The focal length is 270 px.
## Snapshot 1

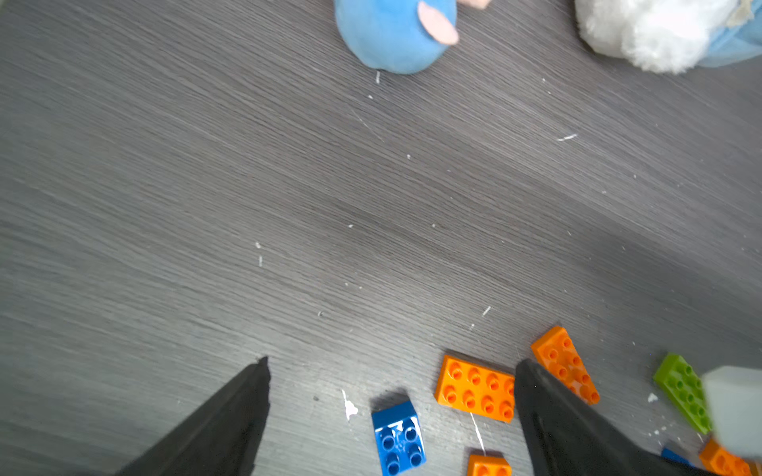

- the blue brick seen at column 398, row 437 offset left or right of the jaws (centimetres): right: 0.8
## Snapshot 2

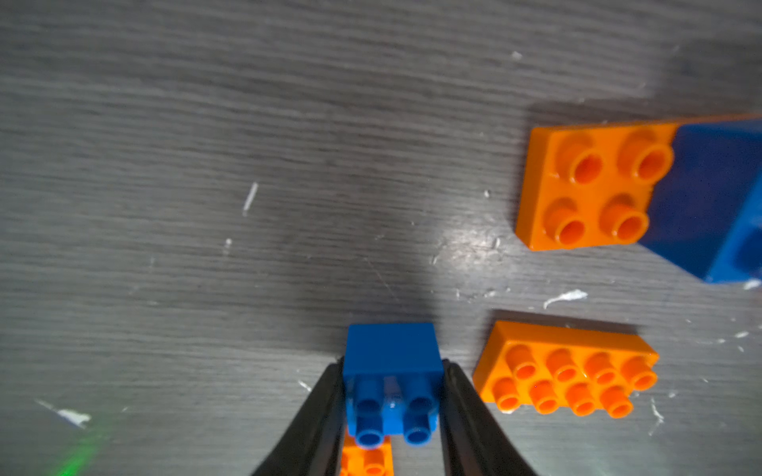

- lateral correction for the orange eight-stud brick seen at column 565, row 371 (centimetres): right: 6.5
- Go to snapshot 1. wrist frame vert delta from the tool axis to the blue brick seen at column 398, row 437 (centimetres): down: 11.2
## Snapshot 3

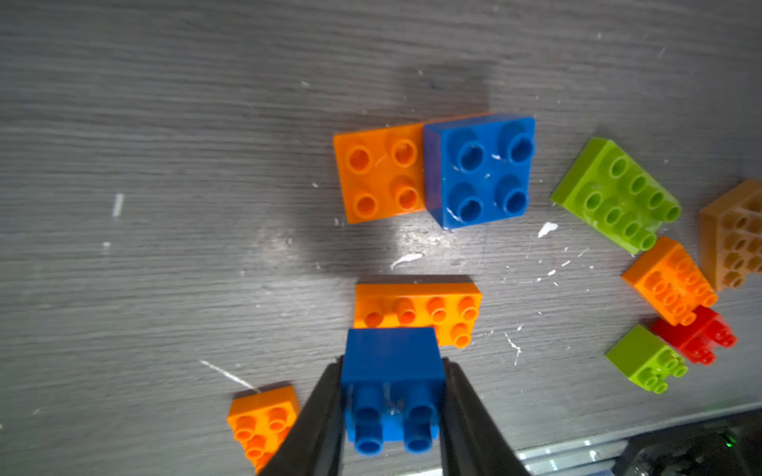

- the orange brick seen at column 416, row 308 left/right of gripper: right
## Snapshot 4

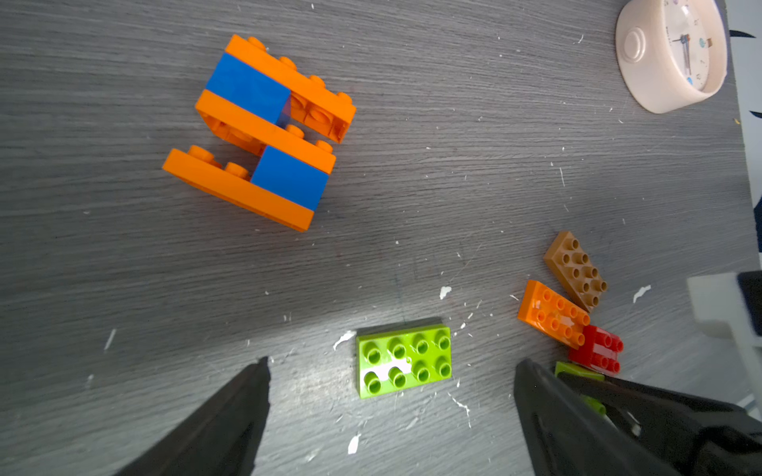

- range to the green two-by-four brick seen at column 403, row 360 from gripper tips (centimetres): 7.6
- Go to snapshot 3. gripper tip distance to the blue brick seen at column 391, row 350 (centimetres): 2.4
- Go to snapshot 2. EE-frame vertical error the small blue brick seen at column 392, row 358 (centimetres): up: 1.8
